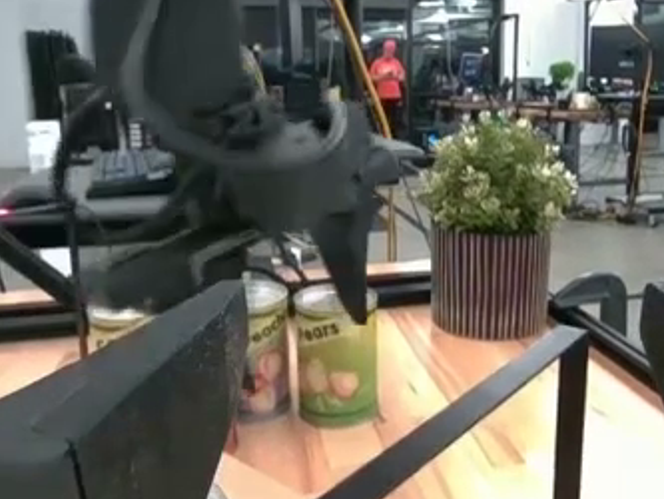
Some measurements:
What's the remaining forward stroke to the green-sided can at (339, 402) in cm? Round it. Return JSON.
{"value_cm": 32}

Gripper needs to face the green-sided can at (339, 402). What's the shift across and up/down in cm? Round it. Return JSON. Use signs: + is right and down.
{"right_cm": -5, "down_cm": 28}

